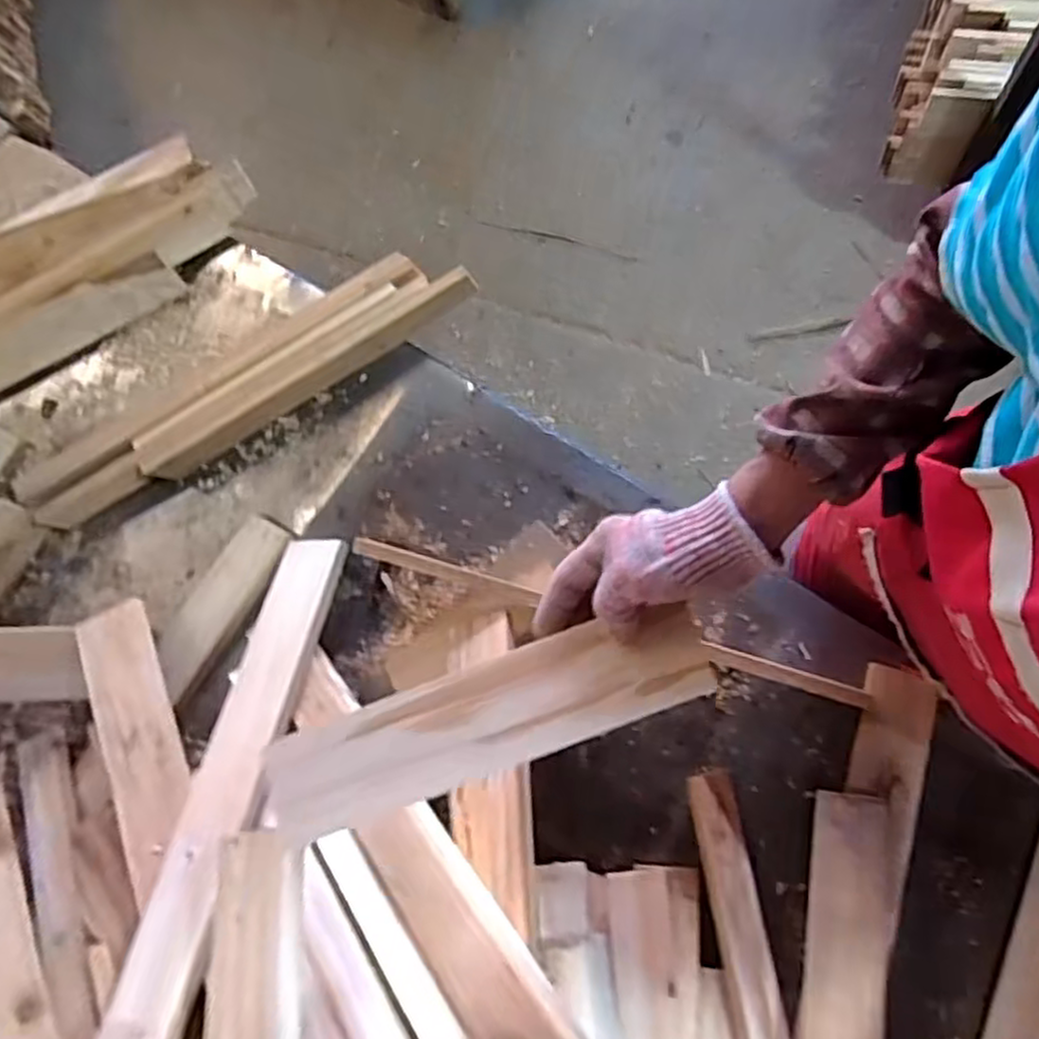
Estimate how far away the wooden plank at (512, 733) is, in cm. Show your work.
Edges: (261, 804), (701, 639)
Actual size ≈ 30.9 cm
Size in pixels = √((701 − 261)² + (804 − 639)²) = 470 px
Focal length ≈ 720 px
Distance from the camera = focal length × actual size ÷ size in pixels = 720 × 30.9 ÷ 470 = 47.3 cm
